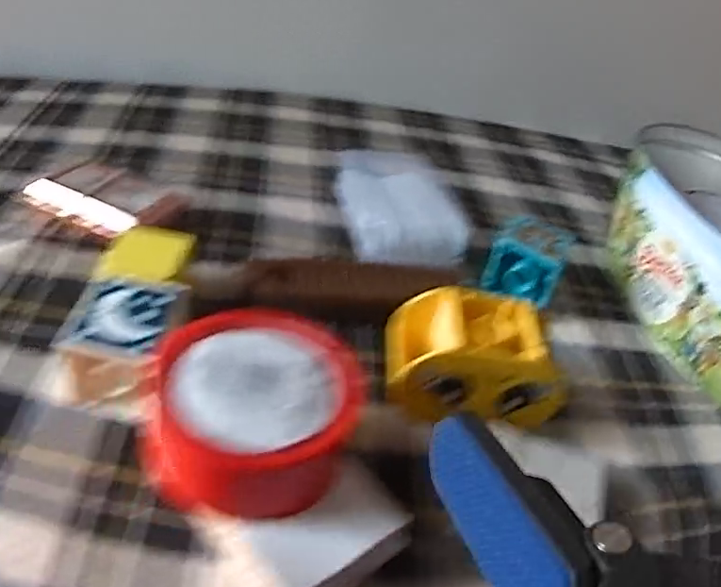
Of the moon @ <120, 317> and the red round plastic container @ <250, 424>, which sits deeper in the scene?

moon

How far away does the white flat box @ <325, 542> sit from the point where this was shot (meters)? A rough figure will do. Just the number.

0.13

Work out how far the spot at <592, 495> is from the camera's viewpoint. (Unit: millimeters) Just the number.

169

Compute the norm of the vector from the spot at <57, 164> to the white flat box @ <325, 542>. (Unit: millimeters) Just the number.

270

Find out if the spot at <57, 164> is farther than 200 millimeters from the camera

yes

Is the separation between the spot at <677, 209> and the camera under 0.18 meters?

no

